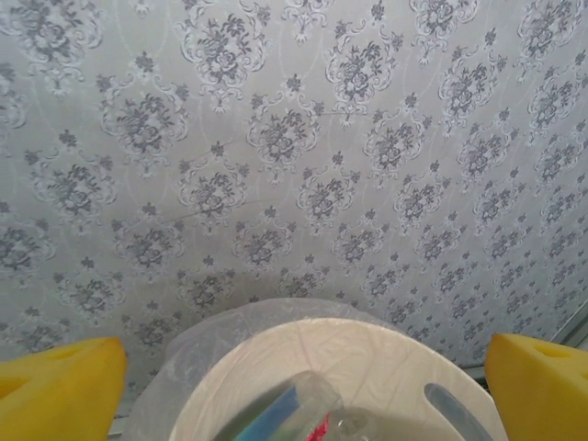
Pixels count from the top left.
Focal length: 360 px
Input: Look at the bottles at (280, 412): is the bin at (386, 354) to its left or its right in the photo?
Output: right
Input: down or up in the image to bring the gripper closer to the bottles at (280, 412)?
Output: down
